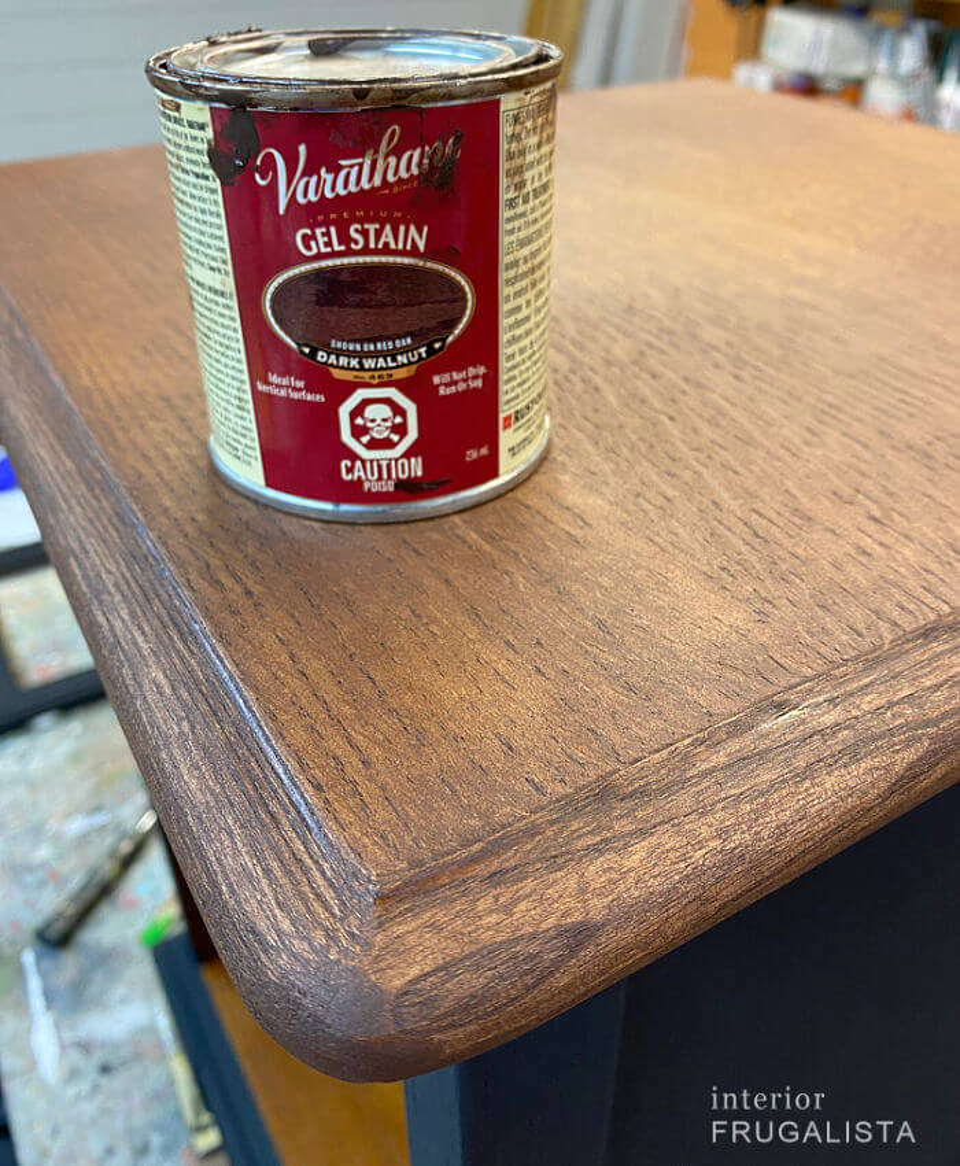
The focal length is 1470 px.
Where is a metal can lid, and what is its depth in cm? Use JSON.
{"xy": [353, 66], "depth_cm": 28.0}
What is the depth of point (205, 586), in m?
0.280
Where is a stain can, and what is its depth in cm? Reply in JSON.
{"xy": [365, 259], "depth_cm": 26.0}
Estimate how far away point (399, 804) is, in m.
0.235
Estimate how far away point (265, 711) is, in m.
0.251
